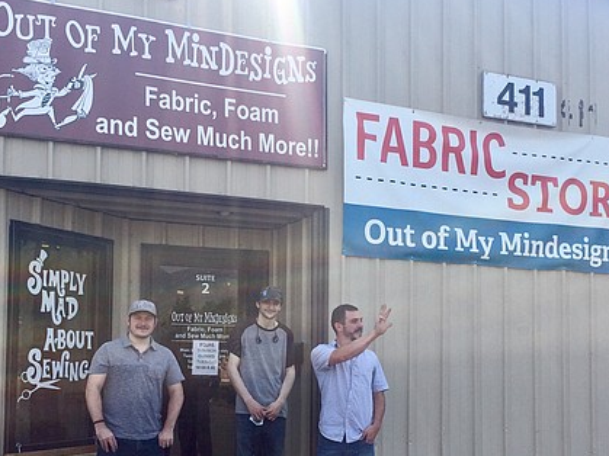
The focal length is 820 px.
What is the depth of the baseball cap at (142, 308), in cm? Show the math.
Endpoints: (128, 309), (157, 310)
True size ≈ 18.8 cm
Size in pixels = √((157 - 128)² + (310 - 309)²) = 29 px
Distance = focal length × true size / size in pixels = 820 × 18.8 / 29 = 531.6 cm
